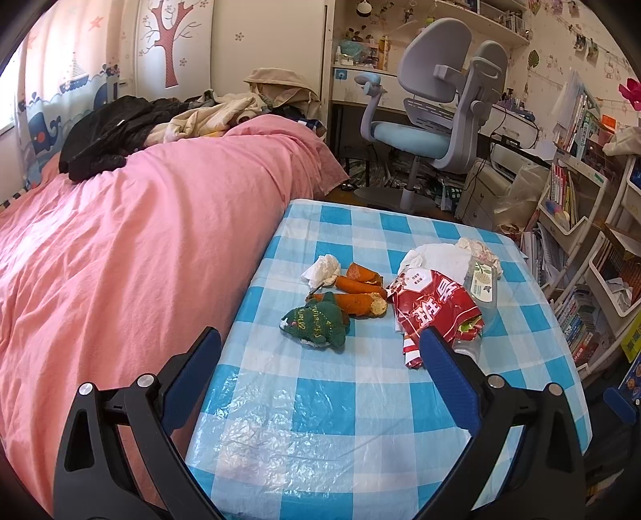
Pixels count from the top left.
Does the gap between the lens and the red snack bag at (435, 306) exceed 200 mm?
(A) Yes
(B) No
=> (A) Yes
Does the gap between the lens and the pink bed at (132, 248) exceed 100 mm?
(A) Yes
(B) No
=> (A) Yes
Does the gap between the lens and the surface at (371, 420) exceed 120 mm?
(A) No
(B) Yes
=> (B) Yes
